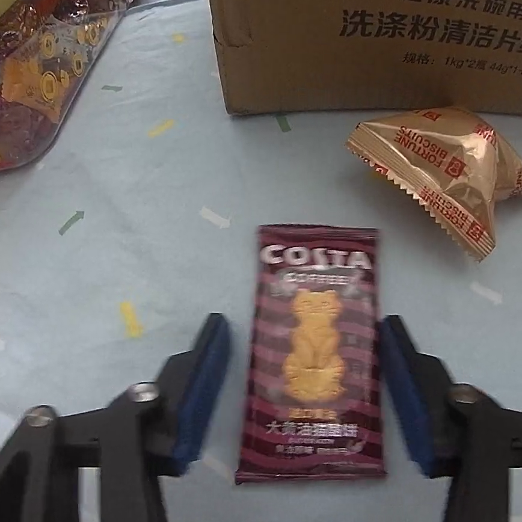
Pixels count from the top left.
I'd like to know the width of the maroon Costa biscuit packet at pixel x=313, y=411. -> roughly 4 cm
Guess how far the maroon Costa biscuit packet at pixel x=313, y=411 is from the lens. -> The camera is 10 cm from the maroon Costa biscuit packet at pixel x=313, y=411.
